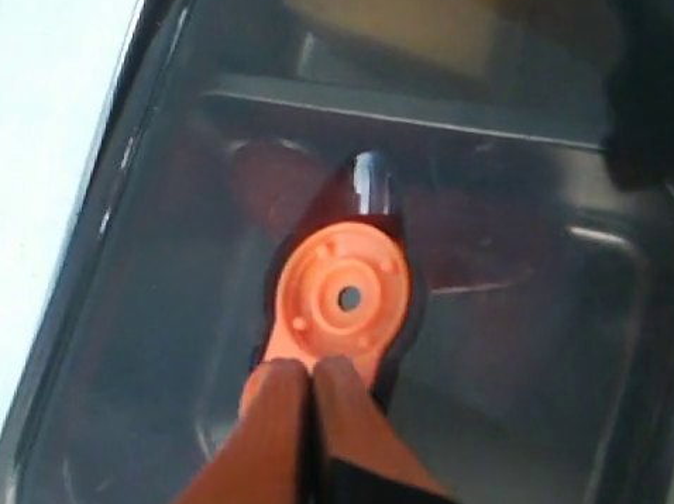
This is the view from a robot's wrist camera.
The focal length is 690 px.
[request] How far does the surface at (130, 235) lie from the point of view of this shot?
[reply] Along the camera's viewing axis, the surface at (130, 235) is 7.7 inches out.
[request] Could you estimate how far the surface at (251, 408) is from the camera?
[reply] The camera is separated from the surface at (251, 408) by 3.8 inches.
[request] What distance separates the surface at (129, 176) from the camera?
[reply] Measured from the camera, the surface at (129, 176) is 7.6 inches away.
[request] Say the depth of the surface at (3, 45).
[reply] Looking through the camera, the surface at (3, 45) is about 12.2 inches away.
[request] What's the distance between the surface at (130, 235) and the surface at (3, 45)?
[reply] The surface at (130, 235) and the surface at (3, 45) are 6.8 inches apart.
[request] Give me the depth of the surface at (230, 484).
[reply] The camera depth at the surface at (230, 484) is 3.1 inches.
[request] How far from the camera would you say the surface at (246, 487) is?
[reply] From the viewpoint of this photo, the surface at (246, 487) is 3.1 inches away.
